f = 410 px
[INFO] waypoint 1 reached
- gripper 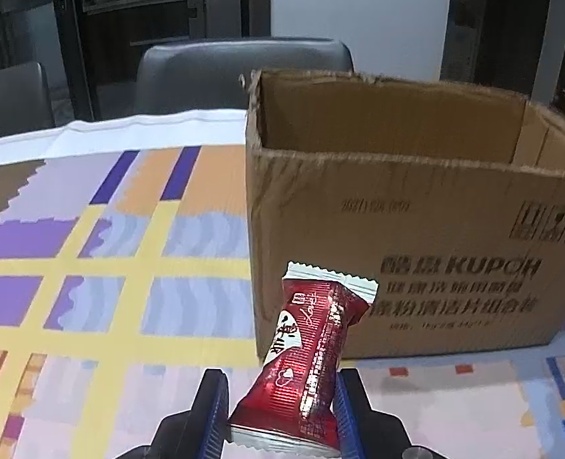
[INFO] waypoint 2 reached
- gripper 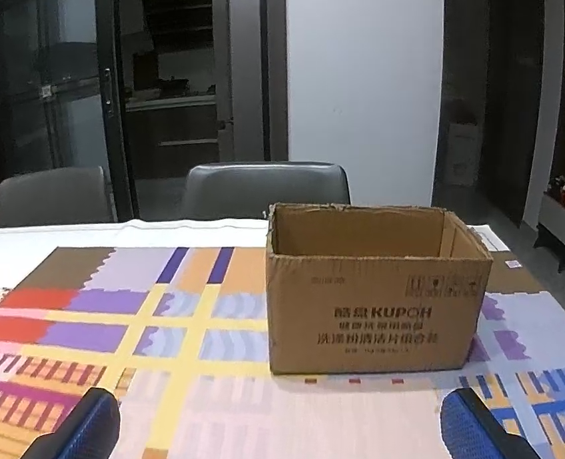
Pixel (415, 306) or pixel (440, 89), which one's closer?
Pixel (415, 306).

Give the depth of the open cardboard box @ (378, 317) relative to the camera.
0.407 m.

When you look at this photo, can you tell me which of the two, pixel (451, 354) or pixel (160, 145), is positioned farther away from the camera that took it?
Pixel (160, 145).

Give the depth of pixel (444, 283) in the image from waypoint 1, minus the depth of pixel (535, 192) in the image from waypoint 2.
-2.287 m.

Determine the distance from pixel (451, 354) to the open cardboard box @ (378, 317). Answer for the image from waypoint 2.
0.109 m.

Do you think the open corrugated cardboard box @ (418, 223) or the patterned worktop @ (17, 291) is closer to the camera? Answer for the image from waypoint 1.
The open corrugated cardboard box.

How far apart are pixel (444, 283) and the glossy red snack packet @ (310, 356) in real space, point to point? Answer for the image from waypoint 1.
0.135 m.

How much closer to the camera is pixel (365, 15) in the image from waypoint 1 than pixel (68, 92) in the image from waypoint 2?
0.414 m.

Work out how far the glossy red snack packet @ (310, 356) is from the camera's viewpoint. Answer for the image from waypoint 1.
0.113 m.

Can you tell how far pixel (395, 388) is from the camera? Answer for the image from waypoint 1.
0.248 m.

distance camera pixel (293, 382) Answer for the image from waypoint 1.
0.108 m.

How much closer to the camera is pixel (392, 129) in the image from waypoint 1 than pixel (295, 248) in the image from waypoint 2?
0.223 m.

